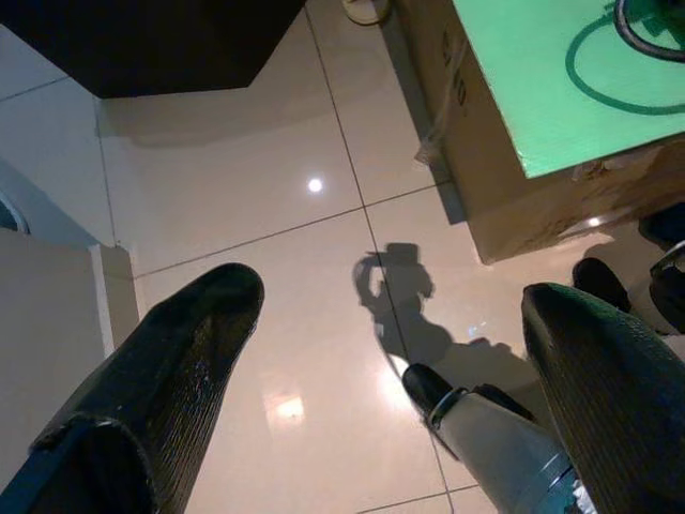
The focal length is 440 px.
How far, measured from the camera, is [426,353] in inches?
29.10

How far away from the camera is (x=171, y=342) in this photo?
68 mm

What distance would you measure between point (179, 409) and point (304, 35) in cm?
91.5

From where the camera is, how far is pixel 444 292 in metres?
0.749

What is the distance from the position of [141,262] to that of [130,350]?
2.790ft

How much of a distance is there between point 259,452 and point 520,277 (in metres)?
0.537

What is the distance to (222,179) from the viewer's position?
84.1cm

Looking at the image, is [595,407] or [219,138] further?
[219,138]

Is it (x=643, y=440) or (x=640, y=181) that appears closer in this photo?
(x=643, y=440)

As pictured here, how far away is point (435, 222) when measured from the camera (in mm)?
767

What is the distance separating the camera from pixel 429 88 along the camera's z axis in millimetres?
755

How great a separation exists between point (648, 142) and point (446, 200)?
50.4 centimetres

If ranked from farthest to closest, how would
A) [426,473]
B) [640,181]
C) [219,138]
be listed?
[219,138]
[426,473]
[640,181]

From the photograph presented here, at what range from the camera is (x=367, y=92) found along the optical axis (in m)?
0.818

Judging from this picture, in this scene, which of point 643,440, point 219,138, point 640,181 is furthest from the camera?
point 219,138

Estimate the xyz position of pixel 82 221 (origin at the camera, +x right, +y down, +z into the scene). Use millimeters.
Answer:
(-527, -77, 862)

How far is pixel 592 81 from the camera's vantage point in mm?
270

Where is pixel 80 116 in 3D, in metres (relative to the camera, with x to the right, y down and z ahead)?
(-0.553, -0.299, 0.896)

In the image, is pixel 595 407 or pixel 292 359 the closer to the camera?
pixel 595 407

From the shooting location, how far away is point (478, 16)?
298 millimetres

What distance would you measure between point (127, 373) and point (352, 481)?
74.9 cm

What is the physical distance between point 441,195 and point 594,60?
1.642 feet

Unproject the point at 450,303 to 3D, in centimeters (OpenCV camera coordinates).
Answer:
(17.8, 7.6, 74.6)
